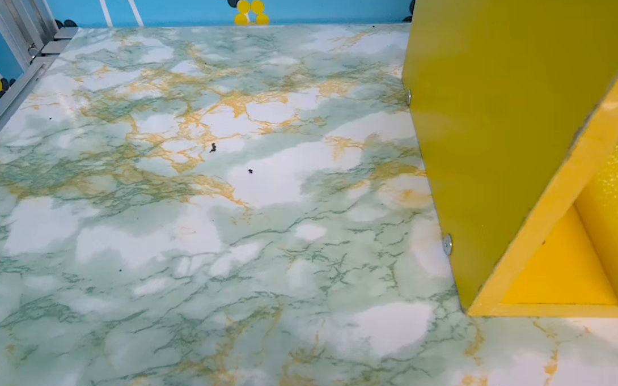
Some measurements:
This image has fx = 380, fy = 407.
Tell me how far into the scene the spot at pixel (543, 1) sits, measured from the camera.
13.0 centimetres, roughly.
